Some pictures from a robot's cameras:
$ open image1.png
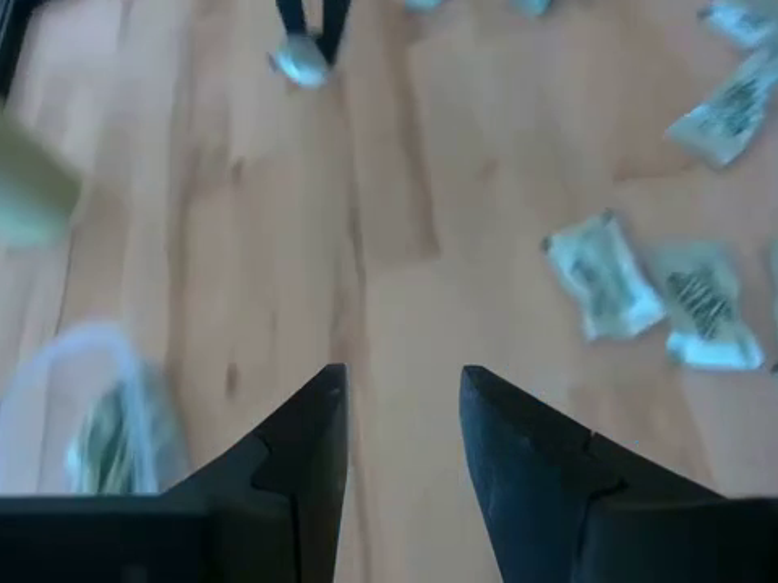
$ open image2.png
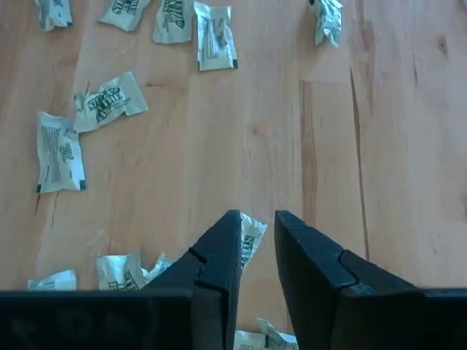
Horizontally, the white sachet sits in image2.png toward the left.
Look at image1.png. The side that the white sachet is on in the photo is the right.
